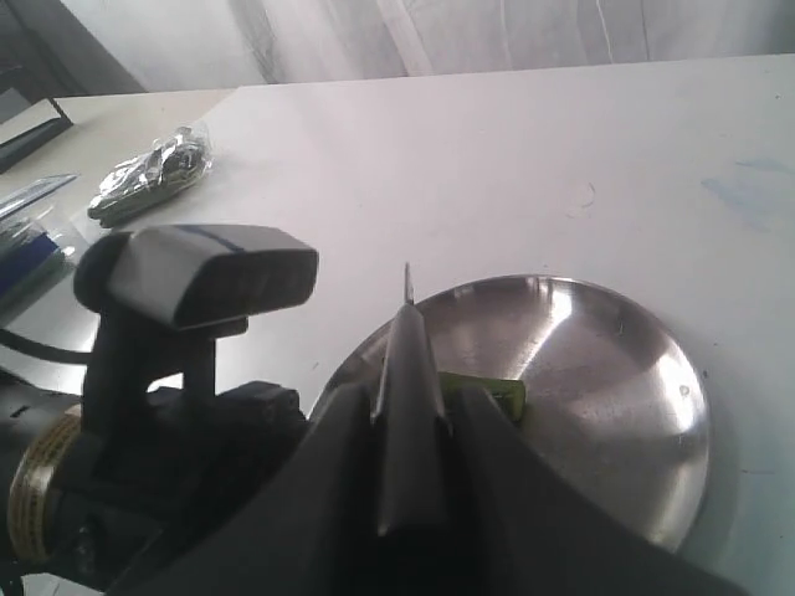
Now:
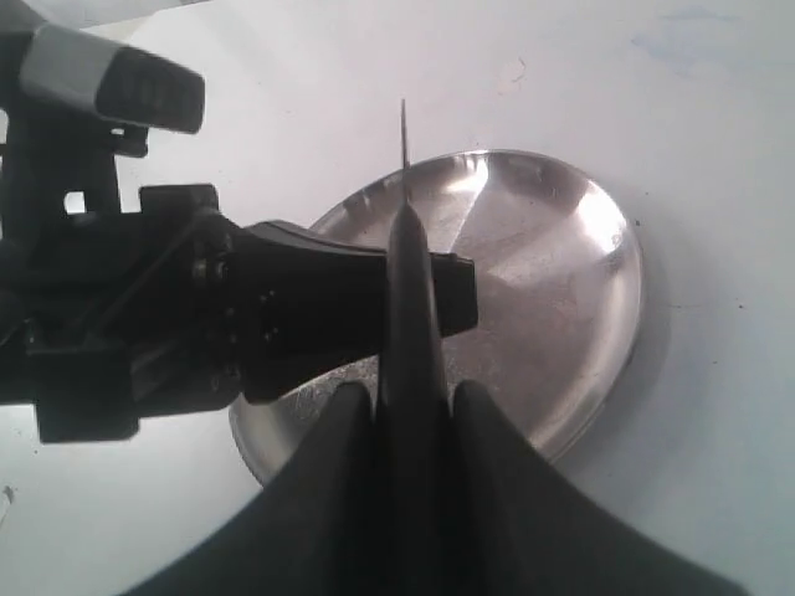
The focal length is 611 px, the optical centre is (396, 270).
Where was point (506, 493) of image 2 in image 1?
on the gripper
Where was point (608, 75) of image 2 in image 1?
[678, 214]
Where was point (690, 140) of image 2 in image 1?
[760, 296]
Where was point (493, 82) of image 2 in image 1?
[564, 204]
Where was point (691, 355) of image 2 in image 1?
[757, 525]
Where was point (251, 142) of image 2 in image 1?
[324, 228]
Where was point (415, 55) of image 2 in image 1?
[487, 164]
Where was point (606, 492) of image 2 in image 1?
out of view
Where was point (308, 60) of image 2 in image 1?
[383, 154]
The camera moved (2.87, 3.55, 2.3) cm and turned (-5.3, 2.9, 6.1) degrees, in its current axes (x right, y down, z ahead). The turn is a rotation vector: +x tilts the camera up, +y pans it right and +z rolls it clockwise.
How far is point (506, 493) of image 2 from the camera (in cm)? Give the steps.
Match in image 1: it moves with the camera, so can't triangulate
Estimated depth: about 7.4 cm
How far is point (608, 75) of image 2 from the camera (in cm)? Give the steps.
Match in image 1: (678, 214)
Lens distortion: small
With the camera's turn undone = (678, 214) rotated by (5.3, -2.9, -6.1) degrees = (635, 130)
Parallax in y = 130 - 75 = 55 px
Pixels from centre = 130 - 270 = -140 px
Depth = (focal length * move down - pixels from centre * move ahead) / parallax = (611 * 3.55 - (-140) * 2.3) / 55 = (2169.05 - (-322)) / 55 = 2491.05 / 55 = 45.3 cm
